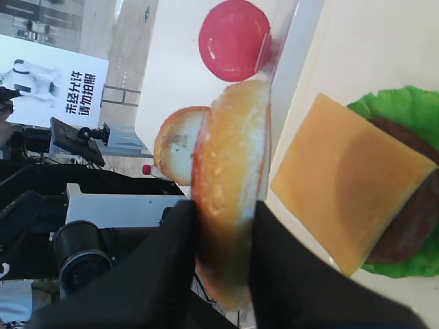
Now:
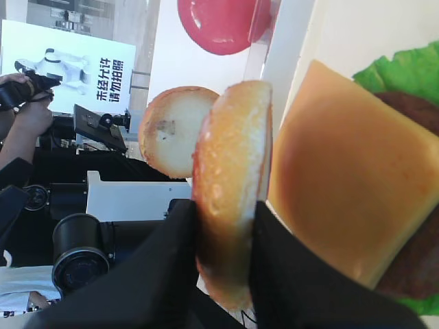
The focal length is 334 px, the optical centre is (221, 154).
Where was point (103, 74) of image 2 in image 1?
[74, 87]
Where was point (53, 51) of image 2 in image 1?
[22, 62]
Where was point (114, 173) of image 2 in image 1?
[92, 186]
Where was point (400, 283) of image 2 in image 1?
[387, 252]
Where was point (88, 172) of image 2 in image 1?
[68, 184]
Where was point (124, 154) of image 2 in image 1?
[102, 167]
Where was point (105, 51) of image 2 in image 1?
[76, 64]
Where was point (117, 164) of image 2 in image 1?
[95, 177]
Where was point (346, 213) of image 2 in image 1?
[348, 204]
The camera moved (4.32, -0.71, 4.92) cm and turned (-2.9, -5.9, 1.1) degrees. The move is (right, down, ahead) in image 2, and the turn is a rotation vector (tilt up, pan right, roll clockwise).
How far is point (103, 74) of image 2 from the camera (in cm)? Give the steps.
Same point in image 1: (74, 87)
Lens distortion: small
Corrected for the turn = (74, 87) rotated by (2.9, 5.9, -1.1) degrees = (111, 75)
Shift in x = 111 − 103 = 8 px, too small to triangulate
Depth by eye ≈ 261.9 cm
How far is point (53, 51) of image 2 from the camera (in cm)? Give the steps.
Same point in image 1: (22, 62)
Lens distortion: small
Corrected for the turn = (22, 62) rotated by (2.9, 5.9, -1.1) degrees = (62, 52)
Shift in x = 62 − 53 = 9 px, too small to triangulate
Depth by eye ≈ 245.2 cm
